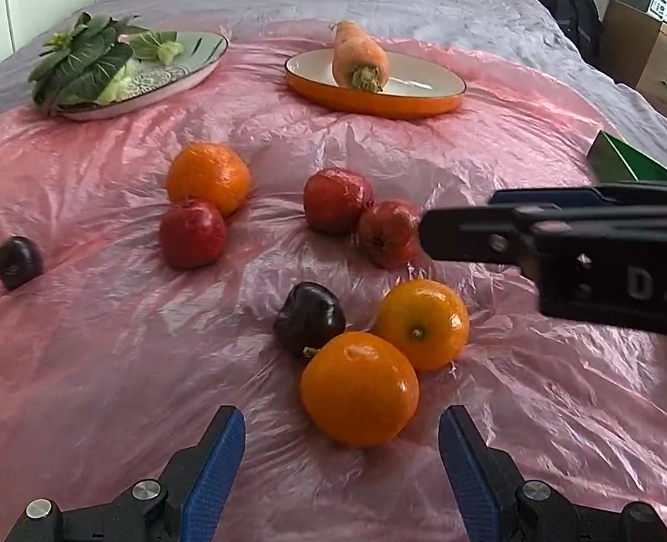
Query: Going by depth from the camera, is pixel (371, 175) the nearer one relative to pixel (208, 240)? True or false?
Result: false
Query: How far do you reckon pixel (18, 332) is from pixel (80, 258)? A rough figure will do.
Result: ~5 centimeters
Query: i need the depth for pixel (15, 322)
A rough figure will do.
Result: ~13 centimeters
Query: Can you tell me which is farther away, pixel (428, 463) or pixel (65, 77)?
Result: pixel (65, 77)
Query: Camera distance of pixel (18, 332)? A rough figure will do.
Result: ~13 centimeters
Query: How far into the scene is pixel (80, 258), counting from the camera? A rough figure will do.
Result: ~16 centimeters
